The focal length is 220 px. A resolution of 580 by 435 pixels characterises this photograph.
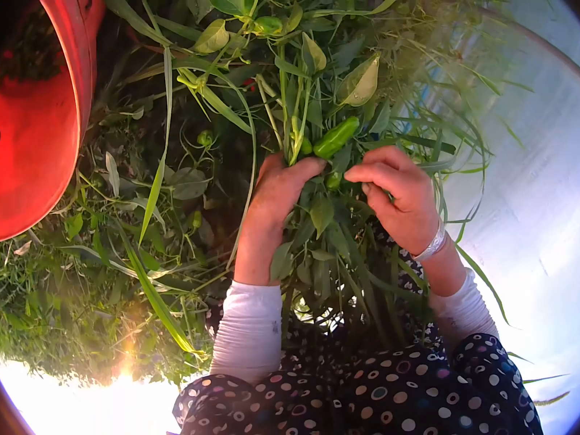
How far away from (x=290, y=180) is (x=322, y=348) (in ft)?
1.05

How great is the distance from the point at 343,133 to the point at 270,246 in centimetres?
14.8

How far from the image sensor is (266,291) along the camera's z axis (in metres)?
0.25

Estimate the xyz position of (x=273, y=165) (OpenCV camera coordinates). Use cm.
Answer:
(-1.9, -5.9, 24.6)

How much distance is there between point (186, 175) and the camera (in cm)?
28.5

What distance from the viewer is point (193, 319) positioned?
1.023 feet

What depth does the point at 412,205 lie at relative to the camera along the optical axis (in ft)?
0.63

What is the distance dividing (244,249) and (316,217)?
87 mm

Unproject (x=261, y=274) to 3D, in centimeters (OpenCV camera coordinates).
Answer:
(-3.3, 6.5, 25.0)

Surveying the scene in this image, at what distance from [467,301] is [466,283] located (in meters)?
0.03

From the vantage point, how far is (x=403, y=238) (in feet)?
0.69

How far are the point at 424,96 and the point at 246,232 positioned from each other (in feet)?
1.95

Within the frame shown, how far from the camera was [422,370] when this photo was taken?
0.453 feet

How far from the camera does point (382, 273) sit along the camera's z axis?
0.35 metres

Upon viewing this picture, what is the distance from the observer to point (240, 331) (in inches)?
9.54

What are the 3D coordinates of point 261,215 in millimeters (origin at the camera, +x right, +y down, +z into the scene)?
(-31, -2, 234)

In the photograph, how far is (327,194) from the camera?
0.27 m

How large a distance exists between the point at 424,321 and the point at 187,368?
0.51 meters
